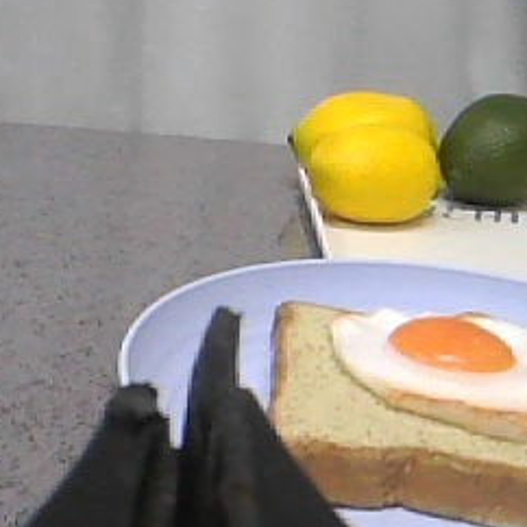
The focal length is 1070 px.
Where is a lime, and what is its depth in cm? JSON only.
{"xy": [501, 149], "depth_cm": 63.1}
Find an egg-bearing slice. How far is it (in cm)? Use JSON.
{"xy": [486, 375], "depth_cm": 33.4}
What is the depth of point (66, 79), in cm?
78.6
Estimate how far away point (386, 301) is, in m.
0.438
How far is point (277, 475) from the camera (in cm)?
9.3
